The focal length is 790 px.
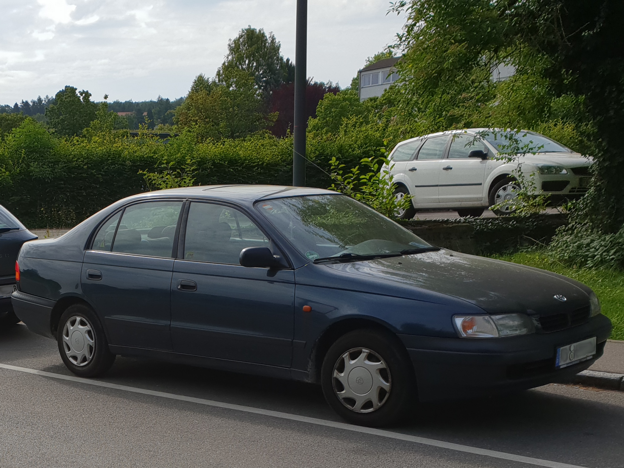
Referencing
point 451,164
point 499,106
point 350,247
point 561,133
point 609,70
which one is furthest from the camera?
point 561,133

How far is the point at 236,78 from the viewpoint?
76438 millimetres

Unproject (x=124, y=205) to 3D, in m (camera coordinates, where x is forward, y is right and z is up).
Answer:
(6.79, -1.61, 0.25)

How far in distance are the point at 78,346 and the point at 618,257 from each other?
6.85 metres

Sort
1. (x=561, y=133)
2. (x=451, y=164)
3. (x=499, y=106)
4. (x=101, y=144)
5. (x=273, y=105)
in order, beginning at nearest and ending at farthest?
(x=499, y=106) < (x=451, y=164) < (x=561, y=133) < (x=101, y=144) < (x=273, y=105)

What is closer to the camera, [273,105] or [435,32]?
[435,32]

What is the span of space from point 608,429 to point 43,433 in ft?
12.1

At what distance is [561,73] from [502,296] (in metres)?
6.95

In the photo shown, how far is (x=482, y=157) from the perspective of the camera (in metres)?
14.5

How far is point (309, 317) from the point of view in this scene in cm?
536

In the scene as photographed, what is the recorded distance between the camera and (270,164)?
21844 mm

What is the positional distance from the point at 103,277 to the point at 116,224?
1.64 feet

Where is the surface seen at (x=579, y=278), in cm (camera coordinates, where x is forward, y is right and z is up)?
(985, 335, -55)

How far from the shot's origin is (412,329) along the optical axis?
4.95 meters

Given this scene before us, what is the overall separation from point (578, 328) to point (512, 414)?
0.78 metres

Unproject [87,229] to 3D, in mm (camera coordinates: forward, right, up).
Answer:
(6883, -1957, 39)

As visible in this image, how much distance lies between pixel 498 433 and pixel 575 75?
7.02m

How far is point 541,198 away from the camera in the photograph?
41.2 feet

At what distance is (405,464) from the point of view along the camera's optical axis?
450 cm

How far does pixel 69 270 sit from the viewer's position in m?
6.78

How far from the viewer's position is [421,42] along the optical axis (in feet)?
37.3

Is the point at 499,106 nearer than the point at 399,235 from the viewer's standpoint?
No

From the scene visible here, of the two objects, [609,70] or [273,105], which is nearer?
[609,70]
